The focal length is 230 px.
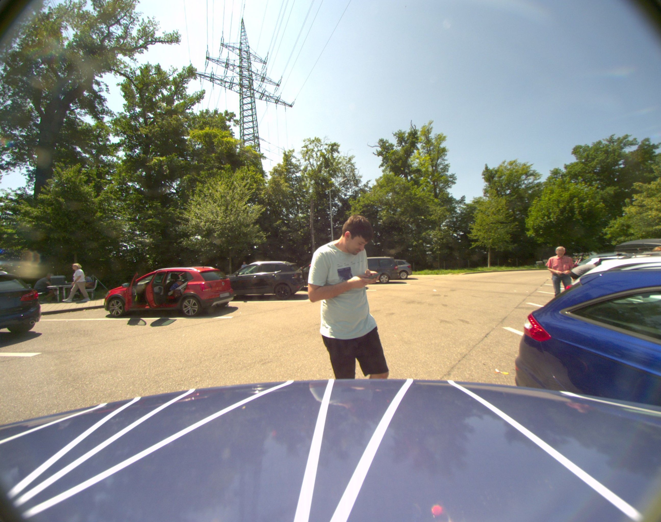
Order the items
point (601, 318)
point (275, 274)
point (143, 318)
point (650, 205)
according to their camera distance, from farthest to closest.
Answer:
point (650, 205) > point (275, 274) > point (143, 318) > point (601, 318)

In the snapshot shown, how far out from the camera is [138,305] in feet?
24.4

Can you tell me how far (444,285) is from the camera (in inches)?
537

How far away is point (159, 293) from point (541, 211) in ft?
116

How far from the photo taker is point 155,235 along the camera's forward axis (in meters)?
21.3

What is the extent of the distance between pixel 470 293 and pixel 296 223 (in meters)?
18.1

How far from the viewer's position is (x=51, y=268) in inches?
640

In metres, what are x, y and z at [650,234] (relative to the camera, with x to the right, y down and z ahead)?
(19.19, -1.74, 13.98)

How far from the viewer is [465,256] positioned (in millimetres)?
33923

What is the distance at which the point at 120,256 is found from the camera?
21.9 meters

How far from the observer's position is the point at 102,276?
18.0 meters

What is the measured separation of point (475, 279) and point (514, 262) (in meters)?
28.3

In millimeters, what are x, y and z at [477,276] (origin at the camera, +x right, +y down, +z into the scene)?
(12125, 1048, 19299)

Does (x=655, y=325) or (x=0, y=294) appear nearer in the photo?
(x=655, y=325)

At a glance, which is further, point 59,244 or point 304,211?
point 304,211

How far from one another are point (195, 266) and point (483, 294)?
21262 millimetres

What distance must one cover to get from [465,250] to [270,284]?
33874 millimetres

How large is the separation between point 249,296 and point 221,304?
2200 mm

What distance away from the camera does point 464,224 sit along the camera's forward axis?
33.7m

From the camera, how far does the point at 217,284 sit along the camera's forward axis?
741 cm

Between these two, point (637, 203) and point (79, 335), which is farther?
point (637, 203)

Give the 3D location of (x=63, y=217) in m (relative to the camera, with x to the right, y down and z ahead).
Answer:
(-13.18, -2.27, 11.42)

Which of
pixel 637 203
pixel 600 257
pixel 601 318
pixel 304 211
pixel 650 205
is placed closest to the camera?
pixel 601 318
